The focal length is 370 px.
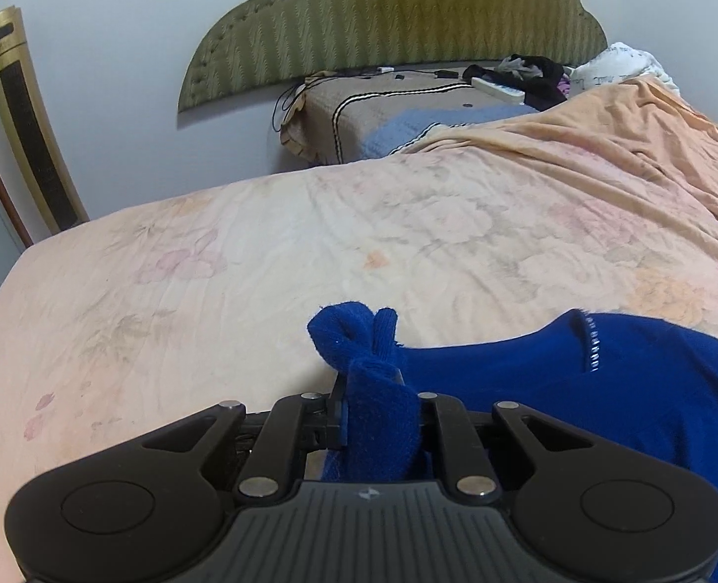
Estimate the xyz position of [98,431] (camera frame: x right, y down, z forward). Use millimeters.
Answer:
(-206, 110, 224)

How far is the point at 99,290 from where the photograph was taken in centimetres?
34.2

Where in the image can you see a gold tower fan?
[30, 123]

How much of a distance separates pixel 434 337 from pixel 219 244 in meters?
0.247

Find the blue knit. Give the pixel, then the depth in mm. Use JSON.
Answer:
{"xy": [620, 380], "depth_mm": 223}

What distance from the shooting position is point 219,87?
3.122ft

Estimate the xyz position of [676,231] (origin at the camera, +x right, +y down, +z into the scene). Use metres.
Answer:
(0.394, -0.074, 0.332)

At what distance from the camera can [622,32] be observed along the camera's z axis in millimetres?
1268

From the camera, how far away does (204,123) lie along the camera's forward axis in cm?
102.4

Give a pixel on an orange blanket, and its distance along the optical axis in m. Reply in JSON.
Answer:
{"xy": [645, 147], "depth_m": 0.437}

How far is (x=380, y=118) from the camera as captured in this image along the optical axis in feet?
2.397

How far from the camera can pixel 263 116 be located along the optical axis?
1.088 metres

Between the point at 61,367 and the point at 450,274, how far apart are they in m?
0.384

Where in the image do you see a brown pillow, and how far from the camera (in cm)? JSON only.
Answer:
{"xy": [372, 113], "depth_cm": 75.4}

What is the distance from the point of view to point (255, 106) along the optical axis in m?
1.057

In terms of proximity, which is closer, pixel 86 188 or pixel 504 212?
pixel 504 212

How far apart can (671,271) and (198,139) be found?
48.58 inches

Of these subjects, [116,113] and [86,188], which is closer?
[116,113]

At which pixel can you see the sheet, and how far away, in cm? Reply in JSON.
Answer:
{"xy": [223, 281], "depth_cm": 33.7}

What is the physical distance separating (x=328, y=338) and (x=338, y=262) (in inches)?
7.69

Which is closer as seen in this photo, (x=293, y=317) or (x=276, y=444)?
(x=276, y=444)

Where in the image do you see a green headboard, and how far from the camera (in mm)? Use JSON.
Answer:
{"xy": [397, 19], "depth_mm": 994}

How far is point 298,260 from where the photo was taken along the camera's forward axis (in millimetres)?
351
